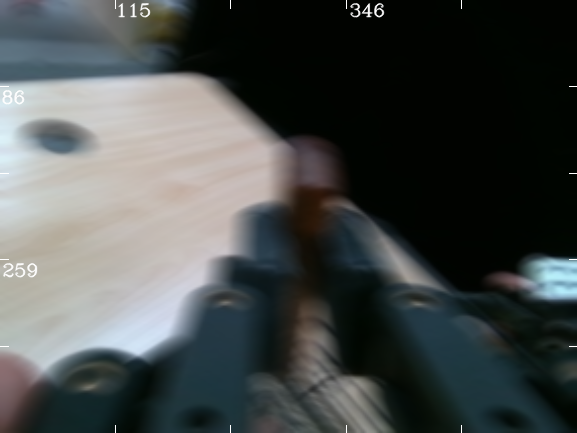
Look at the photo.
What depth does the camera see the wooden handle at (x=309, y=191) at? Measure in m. 0.086 m
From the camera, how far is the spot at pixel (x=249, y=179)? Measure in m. 0.425 m
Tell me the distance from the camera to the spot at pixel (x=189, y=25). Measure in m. 1.356 m
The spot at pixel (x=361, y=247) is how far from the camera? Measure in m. 0.085 m
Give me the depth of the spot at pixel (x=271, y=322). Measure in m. 0.079 m
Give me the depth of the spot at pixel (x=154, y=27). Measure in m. 1.908 m
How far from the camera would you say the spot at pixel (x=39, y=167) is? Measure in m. 0.305 m
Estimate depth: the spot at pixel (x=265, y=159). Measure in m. 0.465 m
